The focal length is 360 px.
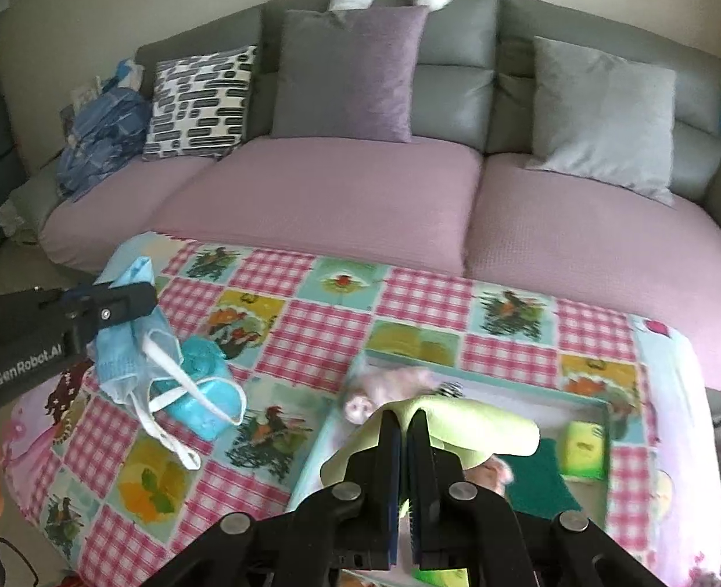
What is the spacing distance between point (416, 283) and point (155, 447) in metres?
0.414

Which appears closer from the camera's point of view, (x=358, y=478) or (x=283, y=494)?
(x=358, y=478)

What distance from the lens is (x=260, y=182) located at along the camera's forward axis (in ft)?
2.578

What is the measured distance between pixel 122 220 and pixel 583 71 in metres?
1.249

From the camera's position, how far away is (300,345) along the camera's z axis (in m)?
0.448

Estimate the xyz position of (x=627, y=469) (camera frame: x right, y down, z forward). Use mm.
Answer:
(282, 183, 268)

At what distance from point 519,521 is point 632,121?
3.051 feet

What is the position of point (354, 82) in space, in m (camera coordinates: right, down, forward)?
(-0.028, -0.533, 0.790)

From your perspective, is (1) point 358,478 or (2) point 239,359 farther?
(2) point 239,359

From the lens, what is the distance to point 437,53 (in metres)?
0.854

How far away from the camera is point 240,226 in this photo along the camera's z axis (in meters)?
0.675

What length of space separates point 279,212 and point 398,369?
436 millimetres

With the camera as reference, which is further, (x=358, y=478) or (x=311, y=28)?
(x=311, y=28)

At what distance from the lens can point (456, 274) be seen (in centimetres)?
56.8

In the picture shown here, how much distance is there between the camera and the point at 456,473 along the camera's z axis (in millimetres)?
83

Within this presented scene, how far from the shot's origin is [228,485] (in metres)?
0.325

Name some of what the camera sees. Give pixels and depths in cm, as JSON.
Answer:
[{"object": "teal-rimmed tray", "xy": [606, 456], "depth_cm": 26.7}, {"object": "mask", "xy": [122, 359], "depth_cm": 14.3}, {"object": "pale green cloth", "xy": [485, 428], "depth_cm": 12.6}]

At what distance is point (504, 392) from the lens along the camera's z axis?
0.357 m
